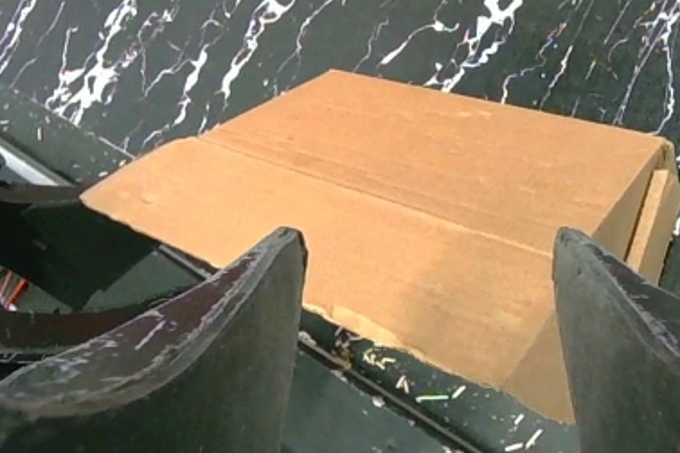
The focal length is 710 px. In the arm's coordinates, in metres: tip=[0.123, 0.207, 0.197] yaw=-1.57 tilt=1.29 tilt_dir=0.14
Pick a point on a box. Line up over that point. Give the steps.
Box: at (429, 198)
Going straight down, the gripper lands at: (528, 298)
Error right in the picture ≈ -0.040 m
Error up in the picture ≈ 0.041 m
Picture right, in the arm's axes = (cos(yaw), sin(yaw)) = (cos(-1.57), sin(-1.57)) = (0.001, -1.000)
Picture up, in the arm's axes = (-sin(yaw), cos(yaw)) = (1.000, 0.001)
Move = error right * picture right + error up * picture up = -0.040 * (0.001, -1.000) + 0.041 * (1.000, 0.001) = (0.041, 0.040) m
New position = tip + move = (0.123, 0.207) + (0.041, 0.040) = (0.164, 0.247) m
Length of the move = sqrt(0.041^2 + 0.040^2) = 0.057 m
Lined up to begin with (within 0.02 m)? 0.057 >= 0.02, so no
